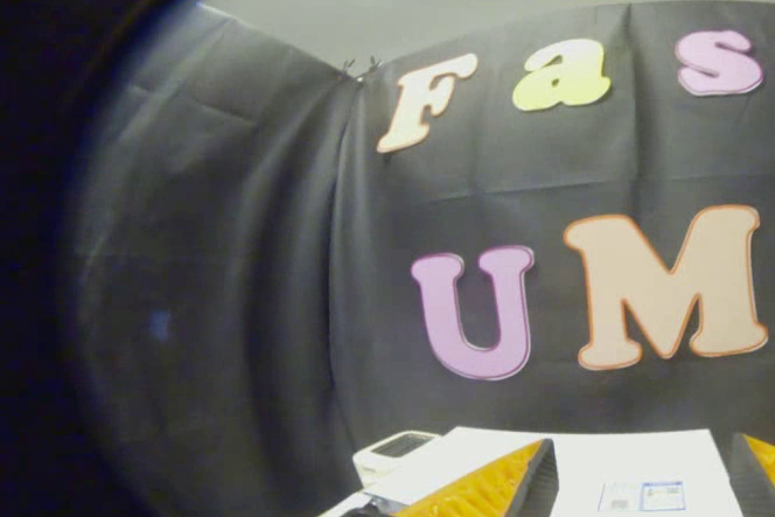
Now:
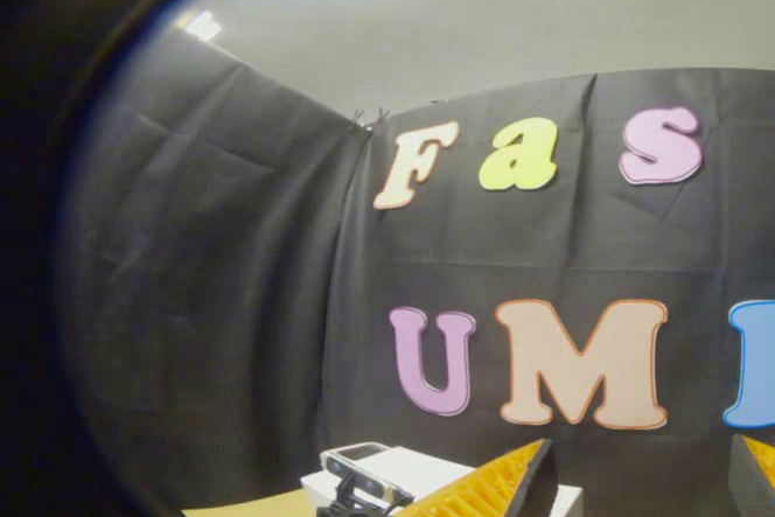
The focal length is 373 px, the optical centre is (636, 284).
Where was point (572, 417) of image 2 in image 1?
[665, 350]
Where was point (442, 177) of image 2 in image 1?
[465, 107]
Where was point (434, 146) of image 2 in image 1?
[449, 79]
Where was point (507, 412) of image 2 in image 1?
[585, 357]
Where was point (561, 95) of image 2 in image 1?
[596, 20]
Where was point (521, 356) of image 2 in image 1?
[598, 284]
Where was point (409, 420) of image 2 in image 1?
[449, 394]
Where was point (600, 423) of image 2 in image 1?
[697, 352]
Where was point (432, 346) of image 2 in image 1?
[474, 294]
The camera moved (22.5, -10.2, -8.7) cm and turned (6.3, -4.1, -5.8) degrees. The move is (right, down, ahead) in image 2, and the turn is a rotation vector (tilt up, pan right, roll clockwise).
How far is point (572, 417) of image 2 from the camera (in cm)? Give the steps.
Same point in image 1: (665, 350)
Lens distortion: too large to triangulate
Depth by eye: about 74.8 cm
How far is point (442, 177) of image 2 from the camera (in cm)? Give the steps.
Same point in image 1: (465, 107)
Lens distortion: too large to triangulate
Depth by eye: about 88.2 cm
